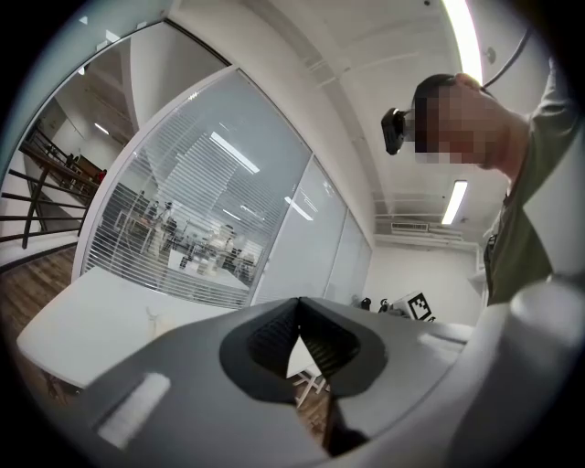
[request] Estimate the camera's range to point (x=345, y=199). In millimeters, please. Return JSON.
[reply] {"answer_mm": 1937}
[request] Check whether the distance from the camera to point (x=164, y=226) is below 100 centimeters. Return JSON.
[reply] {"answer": true}
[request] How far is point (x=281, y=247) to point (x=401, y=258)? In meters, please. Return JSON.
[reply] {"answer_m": 3.515}
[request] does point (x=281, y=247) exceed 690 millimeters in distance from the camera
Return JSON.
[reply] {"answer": true}
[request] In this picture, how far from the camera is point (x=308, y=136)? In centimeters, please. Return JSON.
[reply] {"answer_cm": 126.3}
